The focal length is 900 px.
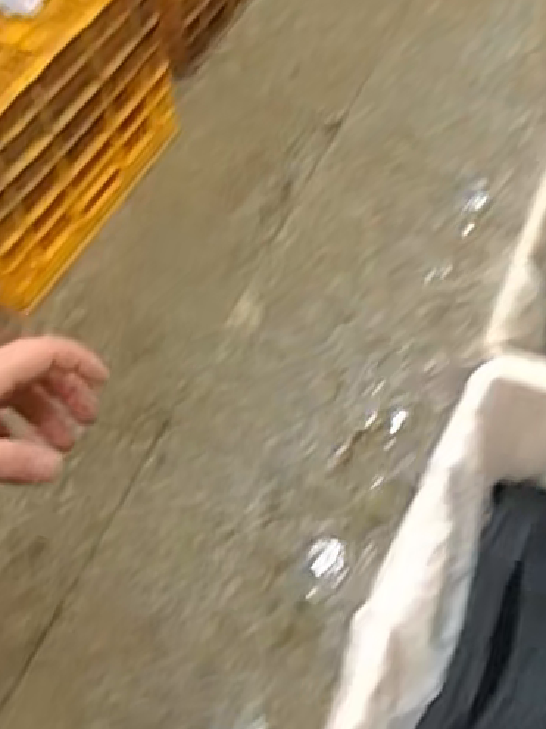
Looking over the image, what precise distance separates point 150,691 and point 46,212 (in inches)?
27.09

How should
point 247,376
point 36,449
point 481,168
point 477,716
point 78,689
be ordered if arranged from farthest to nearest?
point 481,168
point 247,376
point 78,689
point 477,716
point 36,449

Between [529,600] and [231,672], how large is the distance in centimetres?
45.5

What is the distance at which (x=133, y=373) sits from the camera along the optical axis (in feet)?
4.686

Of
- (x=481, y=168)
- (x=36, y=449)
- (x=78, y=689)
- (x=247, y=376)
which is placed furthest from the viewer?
(x=481, y=168)

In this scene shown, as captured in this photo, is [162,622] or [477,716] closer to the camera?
[477,716]

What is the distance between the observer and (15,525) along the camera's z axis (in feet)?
4.344

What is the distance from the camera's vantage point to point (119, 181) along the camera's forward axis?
5.184ft

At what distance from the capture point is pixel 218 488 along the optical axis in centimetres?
135.4

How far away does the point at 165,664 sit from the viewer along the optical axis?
4.137 feet

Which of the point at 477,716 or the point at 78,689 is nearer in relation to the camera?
the point at 477,716

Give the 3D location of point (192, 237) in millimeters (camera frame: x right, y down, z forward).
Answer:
(-140, -220, 1546)

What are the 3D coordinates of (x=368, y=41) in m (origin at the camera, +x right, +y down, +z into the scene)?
(0.188, -0.634, 1.702)

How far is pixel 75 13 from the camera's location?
1.188m

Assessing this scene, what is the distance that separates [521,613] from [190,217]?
0.881m

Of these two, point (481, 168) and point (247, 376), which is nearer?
point (247, 376)

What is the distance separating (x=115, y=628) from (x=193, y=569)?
0.126 m

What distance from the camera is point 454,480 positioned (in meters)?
0.889

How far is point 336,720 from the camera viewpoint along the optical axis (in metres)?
0.791

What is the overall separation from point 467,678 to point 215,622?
42.7 cm

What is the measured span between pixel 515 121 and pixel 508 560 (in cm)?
94.5

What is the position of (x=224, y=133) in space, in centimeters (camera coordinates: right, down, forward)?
(-8.8, -41.8, 159.2)

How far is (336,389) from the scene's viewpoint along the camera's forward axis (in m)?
1.414
